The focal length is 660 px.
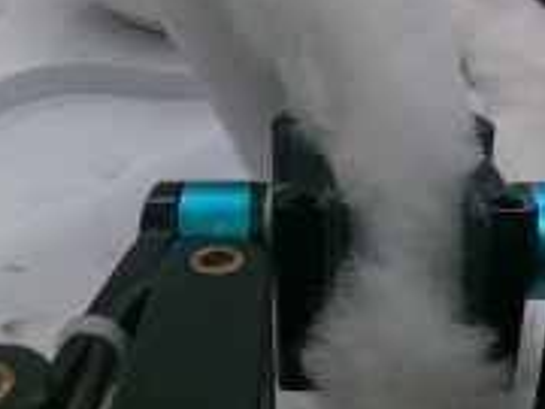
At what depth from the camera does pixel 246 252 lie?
78 millimetres

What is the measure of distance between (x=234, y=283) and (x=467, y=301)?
1.39 inches

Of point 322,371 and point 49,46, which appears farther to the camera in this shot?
point 49,46

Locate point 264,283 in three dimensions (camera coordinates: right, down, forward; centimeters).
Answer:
(-0.1, 0.8, 7.3)

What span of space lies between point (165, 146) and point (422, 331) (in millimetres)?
210

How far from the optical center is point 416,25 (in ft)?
0.324

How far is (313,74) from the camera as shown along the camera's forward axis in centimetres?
9.8

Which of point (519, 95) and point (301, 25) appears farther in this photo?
point (519, 95)

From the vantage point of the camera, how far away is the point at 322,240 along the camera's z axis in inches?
3.40

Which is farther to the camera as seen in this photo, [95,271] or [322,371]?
[95,271]

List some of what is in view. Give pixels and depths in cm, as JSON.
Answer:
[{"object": "fur", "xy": [343, 19], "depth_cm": 9.6}]

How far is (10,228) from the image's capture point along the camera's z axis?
23.4 cm

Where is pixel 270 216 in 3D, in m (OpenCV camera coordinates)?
(0.000, 0.002, 0.089)

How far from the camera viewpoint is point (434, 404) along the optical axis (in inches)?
3.50

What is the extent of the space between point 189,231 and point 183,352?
0.106 ft

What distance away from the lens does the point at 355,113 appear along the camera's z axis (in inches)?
3.73

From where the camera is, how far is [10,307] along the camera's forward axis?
0.689 feet

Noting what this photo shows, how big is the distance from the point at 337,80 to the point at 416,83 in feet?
0.038
